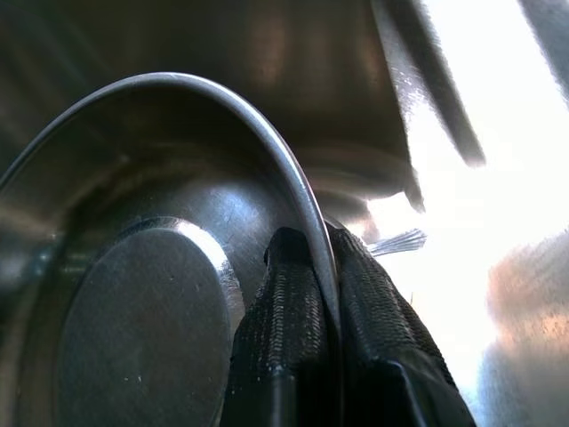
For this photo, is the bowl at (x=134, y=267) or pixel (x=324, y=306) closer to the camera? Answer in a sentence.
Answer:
In this photo, of the bowl at (x=134, y=267) and pixel (x=324, y=306), the one closer to the camera is pixel (x=324, y=306).
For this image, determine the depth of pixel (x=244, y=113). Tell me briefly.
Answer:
The depth of pixel (x=244, y=113) is 9.7 cm.
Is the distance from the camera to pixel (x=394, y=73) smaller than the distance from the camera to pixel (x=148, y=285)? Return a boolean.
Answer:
False
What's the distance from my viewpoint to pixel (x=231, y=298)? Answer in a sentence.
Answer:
The estimated depth of pixel (x=231, y=298) from the camera is 12.4 cm.
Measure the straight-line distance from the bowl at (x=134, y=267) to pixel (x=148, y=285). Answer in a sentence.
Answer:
The real-world distance between the bowl at (x=134, y=267) and pixel (x=148, y=285) is approximately 1.3 cm.
